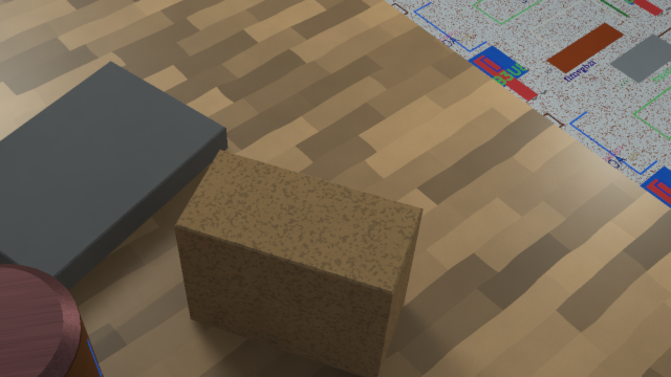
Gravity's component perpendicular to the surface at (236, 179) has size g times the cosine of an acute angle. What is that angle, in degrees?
0
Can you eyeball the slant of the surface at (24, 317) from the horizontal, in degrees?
0
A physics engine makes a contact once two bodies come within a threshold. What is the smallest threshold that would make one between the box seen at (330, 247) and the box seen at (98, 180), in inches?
1.7
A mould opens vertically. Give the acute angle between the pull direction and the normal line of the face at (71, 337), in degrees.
45
